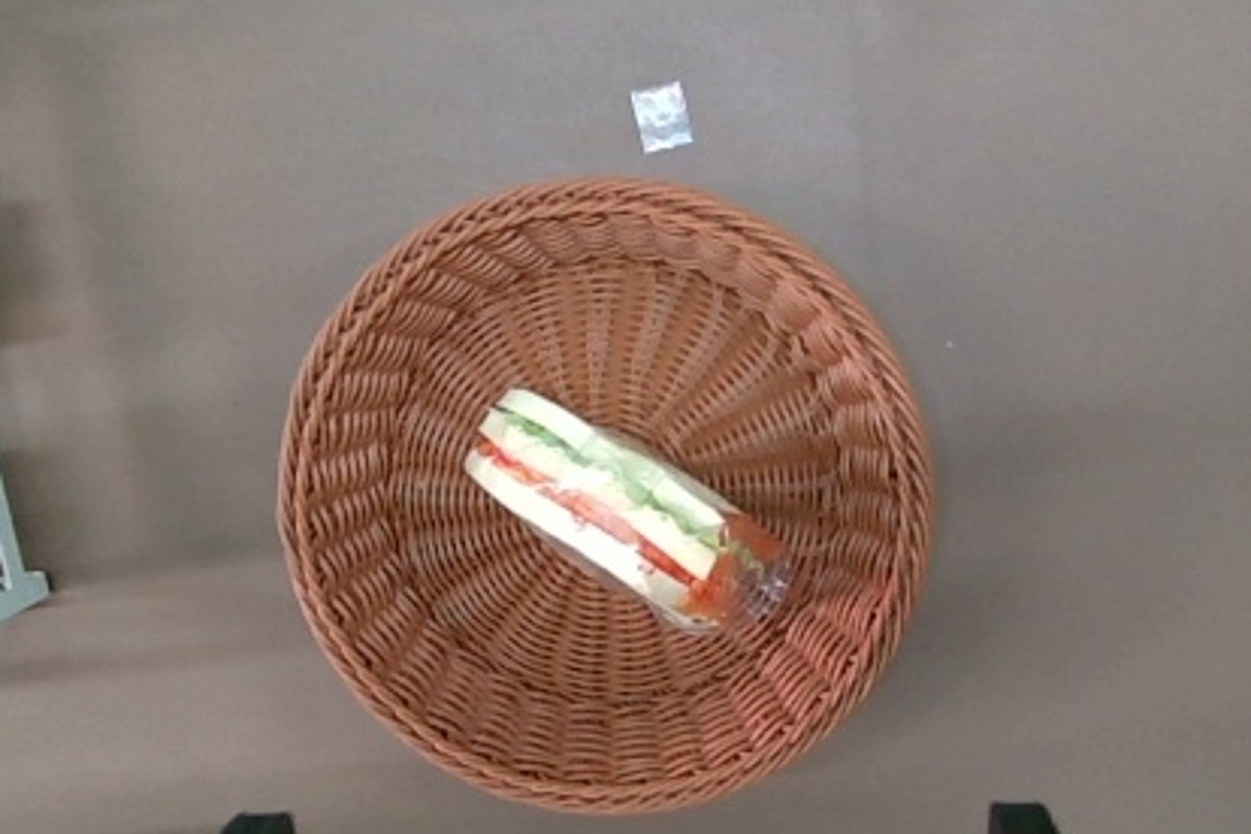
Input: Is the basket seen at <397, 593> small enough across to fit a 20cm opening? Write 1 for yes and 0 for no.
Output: 0
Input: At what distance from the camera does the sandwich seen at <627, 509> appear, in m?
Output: Depth: 0.486m.
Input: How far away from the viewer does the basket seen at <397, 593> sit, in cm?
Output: Estimated at 57.2cm.
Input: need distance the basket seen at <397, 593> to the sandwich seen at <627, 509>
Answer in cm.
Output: I'd say 15.5cm.
